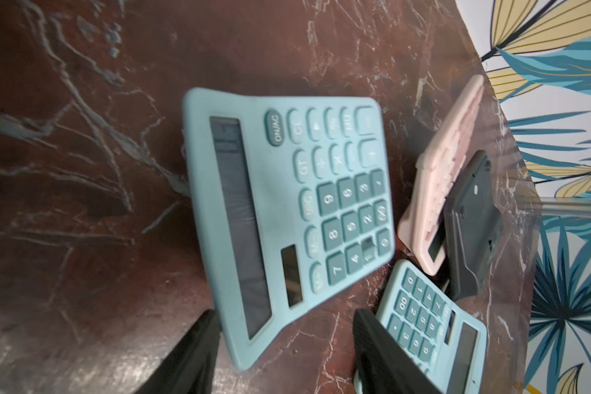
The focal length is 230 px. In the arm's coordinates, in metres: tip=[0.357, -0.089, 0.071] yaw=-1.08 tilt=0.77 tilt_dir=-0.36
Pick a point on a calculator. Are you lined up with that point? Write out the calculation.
Calculator: at (287, 160)
Going straight down, the gripper lands at: (265, 303)
Error right in the picture ≈ 0.013 m
Error up in the picture ≈ 0.065 m
Picture right, in the arm's axes = (cos(yaw), sin(yaw)) = (cos(-1.08), sin(-1.08)) = (0.471, -0.882)
Picture up, in the arm's axes = (-sin(yaw), cos(yaw)) = (0.882, 0.471)
Move = error right × picture right + error up × picture up = 0.013 × (0.471, -0.882) + 0.065 × (0.882, 0.471) = (0.063, 0.019) m
Goal = tip + move = (0.357, -0.089) + (0.063, 0.019) = (0.420, -0.070) m
Length of the move = √(0.063² + 0.019²) = 0.066 m
Lined up (within 0.02 m)? 0.066 ≥ 0.02, so no
